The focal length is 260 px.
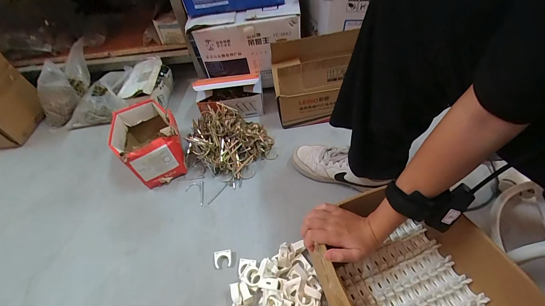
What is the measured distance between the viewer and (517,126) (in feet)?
0.82

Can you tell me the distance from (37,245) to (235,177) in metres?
0.45

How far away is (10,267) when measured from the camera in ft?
1.73

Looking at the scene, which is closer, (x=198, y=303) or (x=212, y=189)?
(x=198, y=303)

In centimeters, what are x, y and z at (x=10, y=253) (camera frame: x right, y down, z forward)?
(-55.4, 21.3, 54.4)

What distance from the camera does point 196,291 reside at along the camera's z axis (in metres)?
0.48

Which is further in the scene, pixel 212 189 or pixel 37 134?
pixel 37 134

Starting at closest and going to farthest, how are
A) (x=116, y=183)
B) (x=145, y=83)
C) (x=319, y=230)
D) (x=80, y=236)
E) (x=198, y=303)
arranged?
(x=319, y=230)
(x=198, y=303)
(x=80, y=236)
(x=116, y=183)
(x=145, y=83)

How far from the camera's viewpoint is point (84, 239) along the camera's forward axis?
1.812 feet

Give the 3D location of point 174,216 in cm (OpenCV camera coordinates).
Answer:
(-22.2, 14.5, 58.1)

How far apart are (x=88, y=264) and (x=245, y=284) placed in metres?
0.33

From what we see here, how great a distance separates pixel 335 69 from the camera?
23.48 inches

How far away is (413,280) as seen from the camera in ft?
1.41

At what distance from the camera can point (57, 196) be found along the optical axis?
2.084 feet

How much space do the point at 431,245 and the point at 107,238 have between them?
645 mm

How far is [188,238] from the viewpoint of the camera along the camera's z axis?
54.9 centimetres

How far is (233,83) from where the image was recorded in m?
0.68

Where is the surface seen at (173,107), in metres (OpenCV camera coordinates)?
(-0.309, -0.142, 0.803)

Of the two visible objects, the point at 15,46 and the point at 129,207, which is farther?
the point at 15,46

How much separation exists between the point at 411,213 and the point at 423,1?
0.25 metres

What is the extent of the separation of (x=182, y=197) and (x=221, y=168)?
0.11 m

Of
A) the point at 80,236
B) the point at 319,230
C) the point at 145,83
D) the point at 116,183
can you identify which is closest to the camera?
the point at 319,230

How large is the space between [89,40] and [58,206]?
0.53 metres
